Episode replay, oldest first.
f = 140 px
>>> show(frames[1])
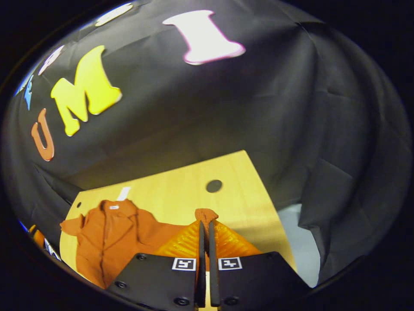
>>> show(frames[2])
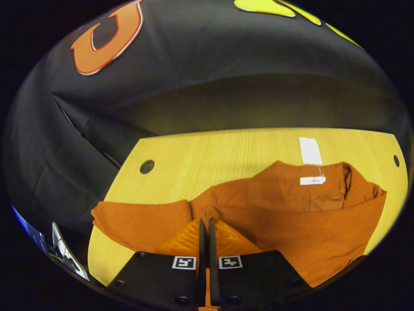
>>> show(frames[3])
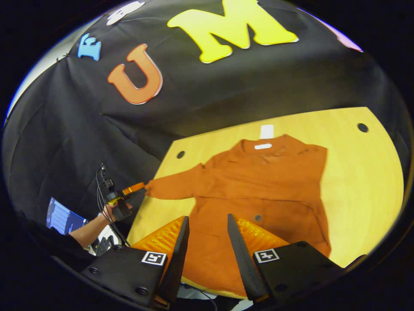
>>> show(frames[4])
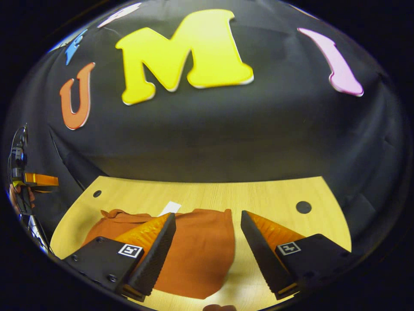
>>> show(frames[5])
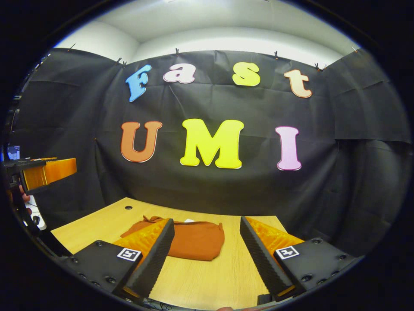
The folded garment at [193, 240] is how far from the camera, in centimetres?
50.4 centimeters
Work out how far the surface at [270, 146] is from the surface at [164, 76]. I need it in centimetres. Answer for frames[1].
49.1 centimeters
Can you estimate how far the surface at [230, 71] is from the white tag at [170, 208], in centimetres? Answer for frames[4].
46.8 centimeters
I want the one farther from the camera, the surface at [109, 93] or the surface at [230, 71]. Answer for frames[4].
the surface at [109, 93]
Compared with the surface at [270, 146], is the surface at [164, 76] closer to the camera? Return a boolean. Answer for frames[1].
true
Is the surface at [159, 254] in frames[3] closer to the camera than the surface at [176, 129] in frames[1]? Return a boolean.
true
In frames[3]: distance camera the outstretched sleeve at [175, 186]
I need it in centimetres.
58.6 centimeters
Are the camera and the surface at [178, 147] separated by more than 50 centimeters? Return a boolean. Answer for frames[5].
true
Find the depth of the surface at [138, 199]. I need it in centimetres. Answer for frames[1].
44.4 centimeters
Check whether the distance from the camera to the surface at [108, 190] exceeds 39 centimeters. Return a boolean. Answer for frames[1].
true
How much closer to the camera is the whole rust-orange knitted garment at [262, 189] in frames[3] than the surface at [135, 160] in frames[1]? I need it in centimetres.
15.3 centimeters
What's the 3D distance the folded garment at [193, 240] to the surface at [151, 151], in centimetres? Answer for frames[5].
63.5 centimeters
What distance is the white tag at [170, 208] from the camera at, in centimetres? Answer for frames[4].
39.6 centimeters
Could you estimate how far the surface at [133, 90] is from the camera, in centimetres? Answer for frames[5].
81.5 centimeters
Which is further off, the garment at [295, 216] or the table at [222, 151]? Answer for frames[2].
the table
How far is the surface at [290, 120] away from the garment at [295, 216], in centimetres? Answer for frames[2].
25.4 centimeters
